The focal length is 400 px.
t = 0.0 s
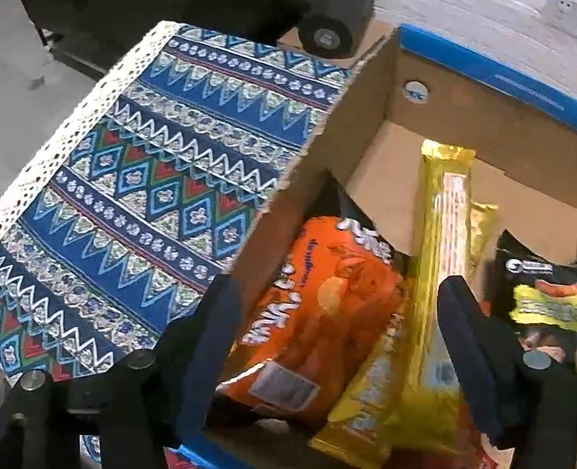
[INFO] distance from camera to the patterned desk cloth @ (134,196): 0.340m
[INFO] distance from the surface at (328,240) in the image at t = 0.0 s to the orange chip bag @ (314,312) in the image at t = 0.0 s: 0.045m
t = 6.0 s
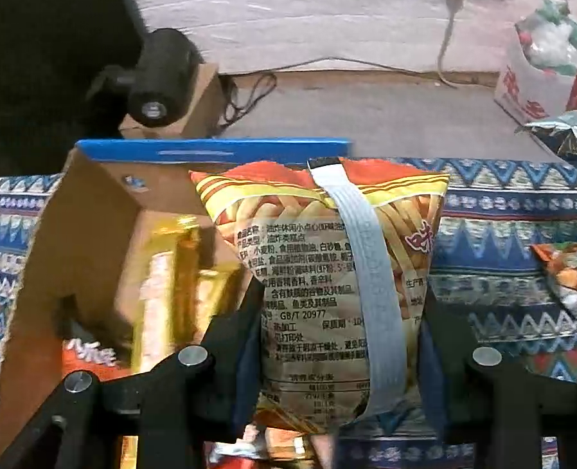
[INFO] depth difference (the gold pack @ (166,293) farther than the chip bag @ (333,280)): 0.185m
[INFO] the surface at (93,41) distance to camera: 0.683m
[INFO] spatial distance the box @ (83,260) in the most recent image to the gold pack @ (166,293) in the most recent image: 0.096m
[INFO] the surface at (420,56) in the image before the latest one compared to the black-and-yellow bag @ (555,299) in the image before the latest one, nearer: The black-and-yellow bag @ (555,299) in the image before the latest one
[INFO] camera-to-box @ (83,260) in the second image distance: 0.311m
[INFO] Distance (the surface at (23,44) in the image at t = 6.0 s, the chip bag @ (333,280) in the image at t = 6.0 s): 0.700m
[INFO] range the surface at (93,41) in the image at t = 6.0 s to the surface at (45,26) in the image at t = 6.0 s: 0.150m
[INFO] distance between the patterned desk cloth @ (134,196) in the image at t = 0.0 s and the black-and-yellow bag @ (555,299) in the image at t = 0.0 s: 0.342m
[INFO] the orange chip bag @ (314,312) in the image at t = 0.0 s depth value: 0.213m
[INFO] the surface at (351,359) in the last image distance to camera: 0.092m
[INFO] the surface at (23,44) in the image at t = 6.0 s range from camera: 0.505m
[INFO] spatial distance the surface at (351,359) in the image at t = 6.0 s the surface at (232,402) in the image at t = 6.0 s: 0.032m
